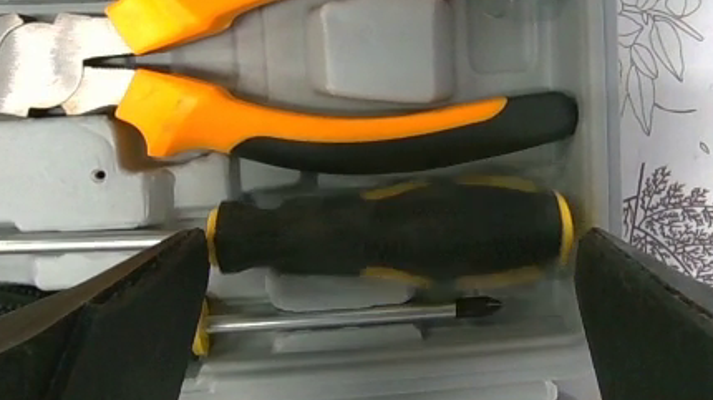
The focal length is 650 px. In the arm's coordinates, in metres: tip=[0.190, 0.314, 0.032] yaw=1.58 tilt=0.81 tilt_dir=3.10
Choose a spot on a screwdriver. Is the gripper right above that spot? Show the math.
Screwdriver: pixel (473, 229)
Going straight down, the gripper lands at: (389, 244)
Offset right in the image: about 0.018 m
Offset up in the image: about 0.004 m
Image right, in the arm's axes = (cos(yaw), sin(yaw)) = (cos(1.58), sin(1.58)) = (-0.009, 1.000)
Image up, in the arm's axes = (-sin(yaw), cos(yaw)) = (-1.000, -0.009)
Move = offset right * image right + offset up * image up = 0.018 * (-0.009, 1.000) + 0.004 * (-1.000, -0.009) = (-0.004, 0.018) m
Goal = tip + move = (0.190, 0.314) + (-0.004, 0.018) = (0.186, 0.332) m
Distance to move = sqrt((-0.004)^2 + 0.018^2) = 0.018 m
Lined up (within 0.02 m)? 0.018 < 0.02, so yes
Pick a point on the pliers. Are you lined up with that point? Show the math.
Pliers: pixel (15, 65)
Going straight down, the gripper lands at: (389, 244)
Offset right in the image: about -0.087 m
Offset up in the image: about 0.041 m
Image right, in the arm's axes = (cos(yaw), sin(yaw)) = (cos(1.58), sin(1.58)) = (-0.009, 1.000)
Image up, in the arm's axes = (-sin(yaw), cos(yaw)) = (-1.000, -0.009)
Move = offset right * image right + offset up * image up = -0.087 * (-0.009, 1.000) + 0.041 * (-1.000, -0.009) = (-0.040, -0.087) m
Goal = tip + move = (0.190, 0.314) + (-0.040, -0.087) = (0.150, 0.227) m
Distance to move = sqrt((-0.040)^2 + (-0.087)^2) = 0.096 m
Lined up (within 0.02 m)? 0.096 >= 0.02, so no
